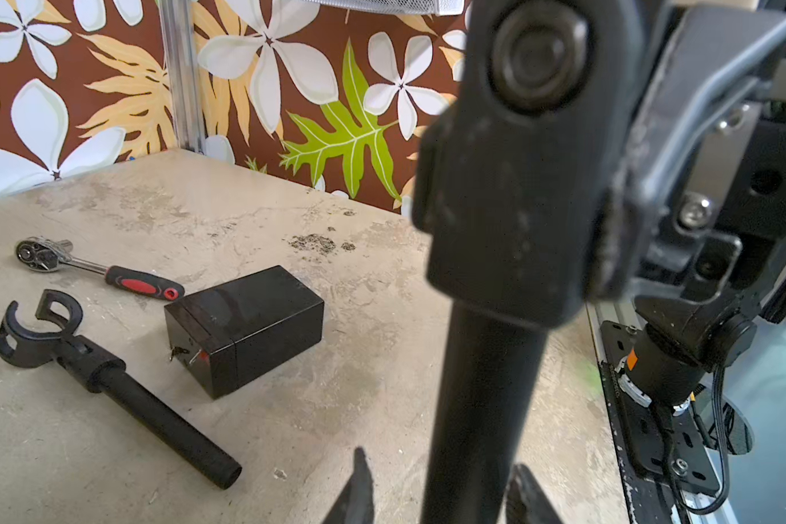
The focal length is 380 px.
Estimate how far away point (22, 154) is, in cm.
48.8
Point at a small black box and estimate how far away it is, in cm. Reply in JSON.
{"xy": [244, 324], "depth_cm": 29.8}
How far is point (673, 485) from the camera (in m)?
0.314
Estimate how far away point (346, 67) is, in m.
0.619
